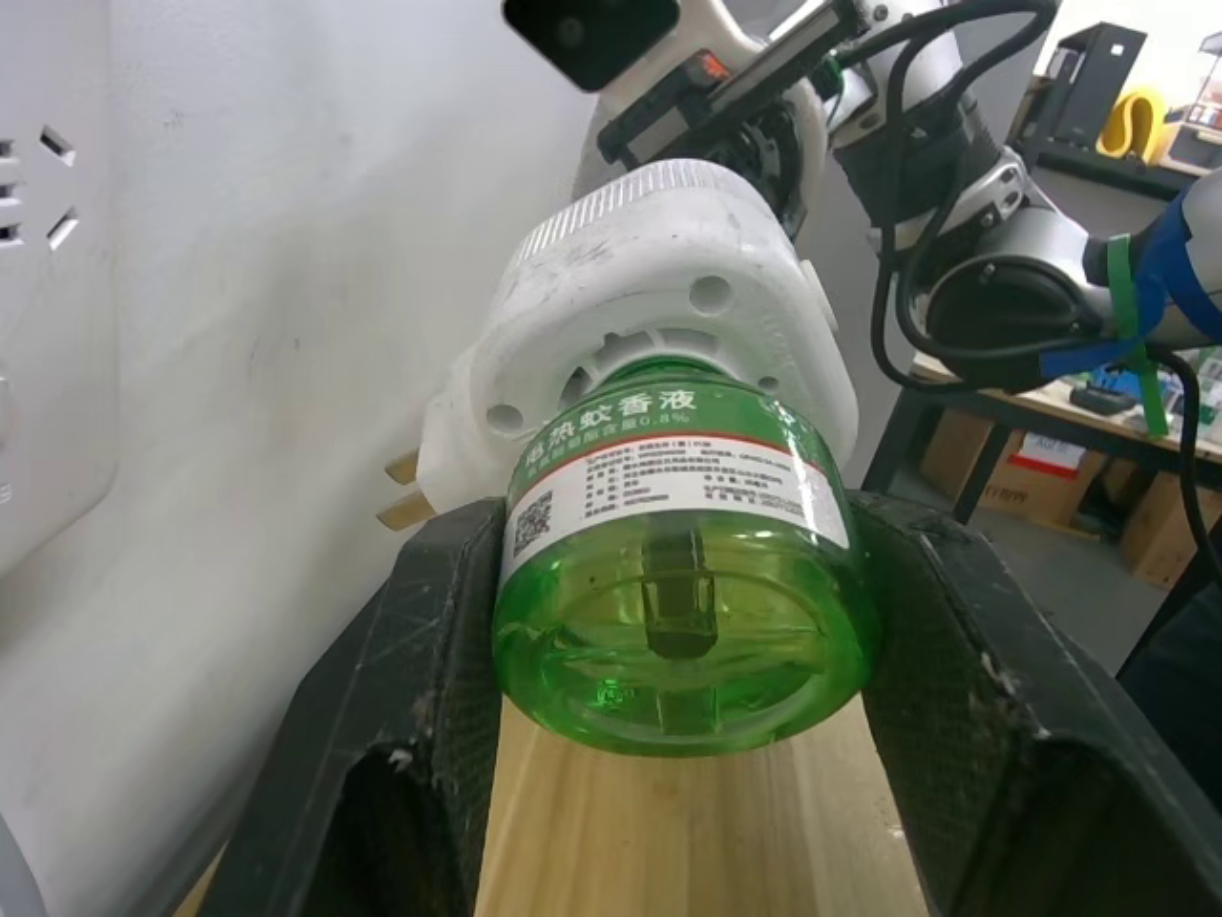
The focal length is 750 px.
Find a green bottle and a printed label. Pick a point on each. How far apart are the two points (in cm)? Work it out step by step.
Green bottle: at (634, 619), depth: about 7.6 cm
Printed label: at (655, 472), depth: about 7.5 cm
Offset across the image: about 1.5 cm
Depth offset = 7.6 - 7.5 = 0.1 cm
Straight-line distance = sqrt(offset across the image^2 + depth offset^2) = sqrt(1.5^2 + 0.1^2) = 1.5 cm
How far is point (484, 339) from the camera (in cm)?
11.8
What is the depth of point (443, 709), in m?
0.060
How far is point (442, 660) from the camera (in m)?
0.062
